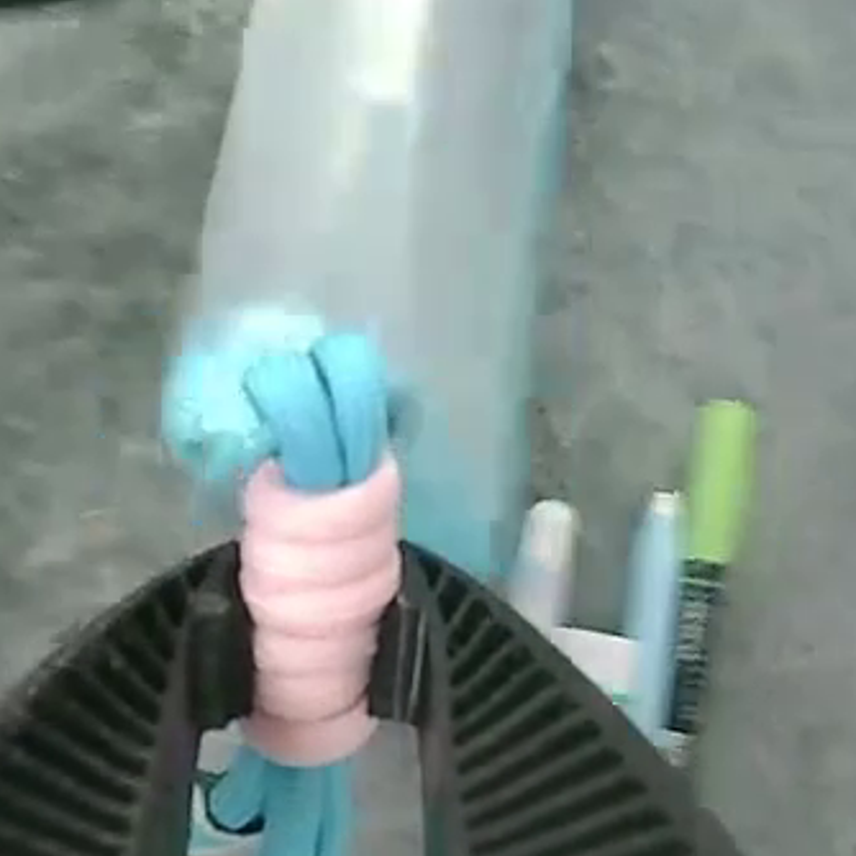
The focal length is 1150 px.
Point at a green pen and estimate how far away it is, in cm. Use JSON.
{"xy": [721, 449], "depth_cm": 29.2}
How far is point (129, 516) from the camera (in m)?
0.258
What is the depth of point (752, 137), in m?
0.324
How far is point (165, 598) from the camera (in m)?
0.121
